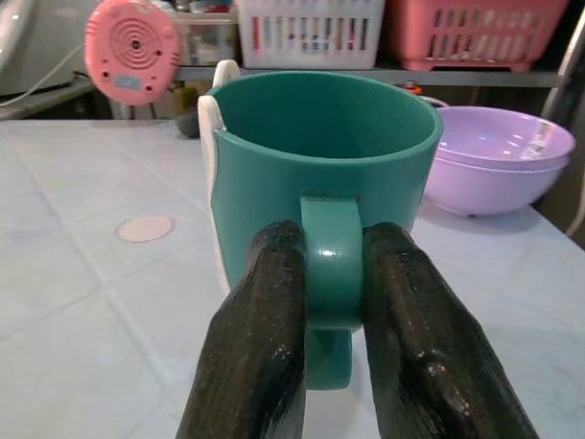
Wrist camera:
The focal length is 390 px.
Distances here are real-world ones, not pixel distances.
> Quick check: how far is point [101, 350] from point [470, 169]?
In the real scene, point [101, 350] and point [470, 169] are separated by 29.8 cm, point to point.
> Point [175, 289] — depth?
Looking through the camera, point [175, 289] is about 27.0 cm away.
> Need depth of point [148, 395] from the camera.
From where the picture was taken, point [148, 395] is about 20.0 cm away.
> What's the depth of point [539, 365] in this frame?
In this image, the depth of point [539, 365] is roughly 22.1 cm.
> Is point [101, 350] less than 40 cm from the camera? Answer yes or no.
Yes.
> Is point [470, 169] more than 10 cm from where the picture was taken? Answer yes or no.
Yes.
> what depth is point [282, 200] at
The camera sees point [282, 200] at a depth of 10.1 cm.
